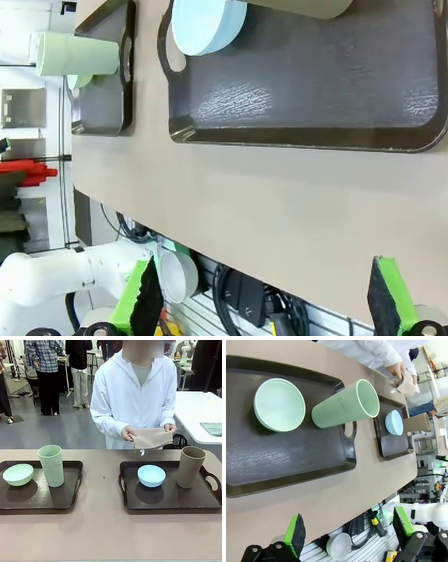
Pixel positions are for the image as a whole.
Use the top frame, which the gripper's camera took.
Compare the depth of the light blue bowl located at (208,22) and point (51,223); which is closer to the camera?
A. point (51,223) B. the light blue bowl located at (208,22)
B
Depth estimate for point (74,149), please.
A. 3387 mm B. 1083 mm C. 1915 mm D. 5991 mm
B
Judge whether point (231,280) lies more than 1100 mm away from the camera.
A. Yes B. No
B
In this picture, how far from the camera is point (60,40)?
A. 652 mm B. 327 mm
A
